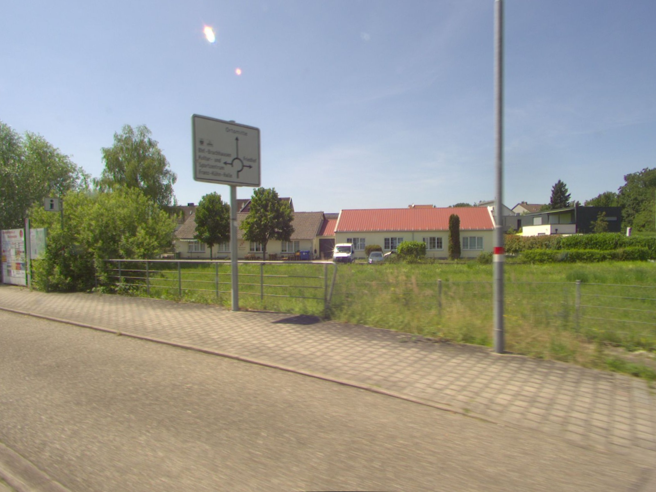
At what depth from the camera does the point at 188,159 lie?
25.3ft

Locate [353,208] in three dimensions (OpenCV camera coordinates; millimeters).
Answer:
(3787, -5219, 59125)

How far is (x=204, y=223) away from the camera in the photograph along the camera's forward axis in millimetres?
45883

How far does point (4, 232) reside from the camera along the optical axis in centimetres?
1818

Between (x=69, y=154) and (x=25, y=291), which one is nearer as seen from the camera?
(x=25, y=291)

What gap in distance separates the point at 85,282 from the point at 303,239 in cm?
4175

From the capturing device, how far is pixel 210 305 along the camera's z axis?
9288mm

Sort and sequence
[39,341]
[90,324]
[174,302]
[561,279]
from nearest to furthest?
[39,341], [90,324], [174,302], [561,279]

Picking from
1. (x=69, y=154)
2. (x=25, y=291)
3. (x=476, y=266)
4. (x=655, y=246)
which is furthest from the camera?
(x=655, y=246)

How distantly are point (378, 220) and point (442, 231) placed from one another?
348 inches

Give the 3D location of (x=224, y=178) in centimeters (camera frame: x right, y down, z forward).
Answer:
(-204, -129, 812)

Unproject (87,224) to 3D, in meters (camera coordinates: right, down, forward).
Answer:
(-7.53, -0.64, 12.93)

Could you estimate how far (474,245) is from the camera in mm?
50828

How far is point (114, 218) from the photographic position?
13409 millimetres

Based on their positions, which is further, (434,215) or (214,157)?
(434,215)

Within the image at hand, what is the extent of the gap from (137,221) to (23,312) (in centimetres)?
613

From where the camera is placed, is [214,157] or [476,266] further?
[476,266]

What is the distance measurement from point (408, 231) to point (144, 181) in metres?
32.3

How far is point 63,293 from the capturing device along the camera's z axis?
12.4 m

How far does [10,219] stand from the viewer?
59.0 feet

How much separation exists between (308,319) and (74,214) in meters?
10.8

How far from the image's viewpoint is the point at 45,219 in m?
14.7

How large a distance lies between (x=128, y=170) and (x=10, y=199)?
81.4 ft
